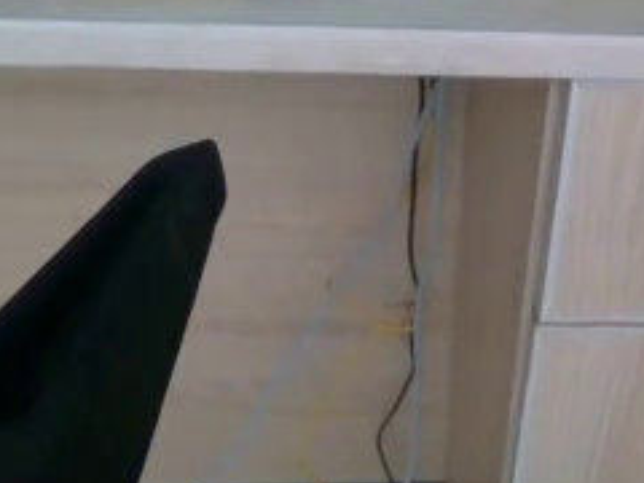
the spot at (406, 38) depth estimate: 0.309 m
farther of the spot at (419, 280) and the spot at (621, 237): The spot at (419, 280)
viewer distance to the spot at (433, 309): 0.978 m
additional distance the spot at (148, 97) beyond the spot at (68, 315): 0.791 m
distance between the spot at (419, 280) and the spot at (148, 97): 0.333 m
the spot at (621, 237) to the spot at (68, 315) straight line: 0.307 m
